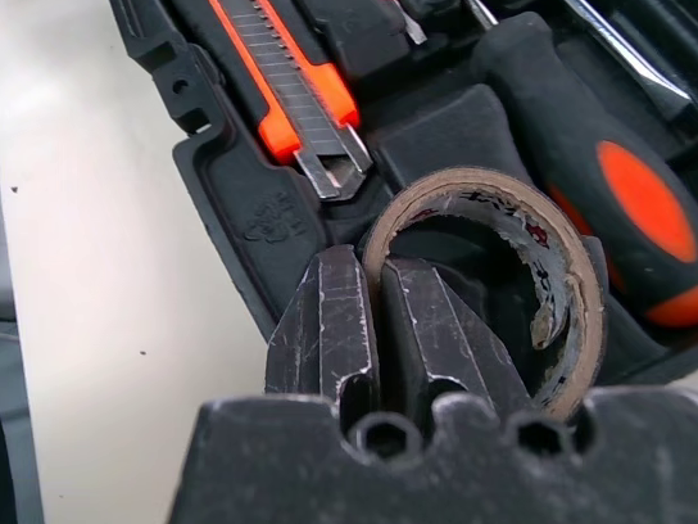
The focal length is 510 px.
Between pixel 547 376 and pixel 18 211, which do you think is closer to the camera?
pixel 547 376

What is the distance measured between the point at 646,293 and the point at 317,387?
90 mm

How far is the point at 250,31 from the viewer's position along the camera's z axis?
148mm

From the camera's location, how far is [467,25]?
0.489ft

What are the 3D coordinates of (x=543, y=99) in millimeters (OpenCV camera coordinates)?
(50, -42, 131)

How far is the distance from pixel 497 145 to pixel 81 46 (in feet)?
0.533

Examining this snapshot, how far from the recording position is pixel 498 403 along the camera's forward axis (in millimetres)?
61

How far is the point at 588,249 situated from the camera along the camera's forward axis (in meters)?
0.098

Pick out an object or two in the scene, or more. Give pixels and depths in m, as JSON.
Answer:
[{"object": "tape roll", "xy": [486, 283], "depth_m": 0.118}]

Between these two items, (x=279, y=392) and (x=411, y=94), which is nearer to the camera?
(x=279, y=392)

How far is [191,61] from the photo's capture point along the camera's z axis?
14.4 centimetres

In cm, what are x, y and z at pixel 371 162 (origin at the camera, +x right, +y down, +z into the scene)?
(0.6, -2.7, 13.6)

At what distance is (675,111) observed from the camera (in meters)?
0.133

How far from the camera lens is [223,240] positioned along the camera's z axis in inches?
4.88

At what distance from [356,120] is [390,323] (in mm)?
79

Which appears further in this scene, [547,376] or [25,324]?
[25,324]

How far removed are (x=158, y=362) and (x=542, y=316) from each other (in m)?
0.106

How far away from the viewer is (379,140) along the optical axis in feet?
0.455
